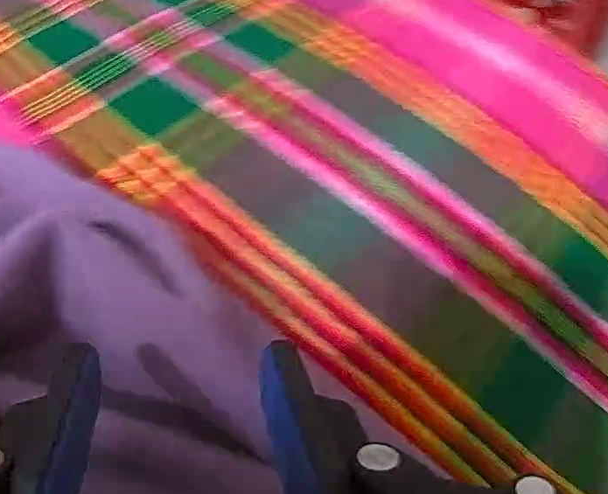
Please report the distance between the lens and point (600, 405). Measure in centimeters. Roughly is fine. 19 centimeters.
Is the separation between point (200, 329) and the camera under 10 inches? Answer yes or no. Yes.
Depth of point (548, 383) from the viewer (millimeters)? 196 millimeters.
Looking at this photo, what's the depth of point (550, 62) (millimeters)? 316 millimeters.
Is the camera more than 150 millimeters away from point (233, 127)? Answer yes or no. Yes.
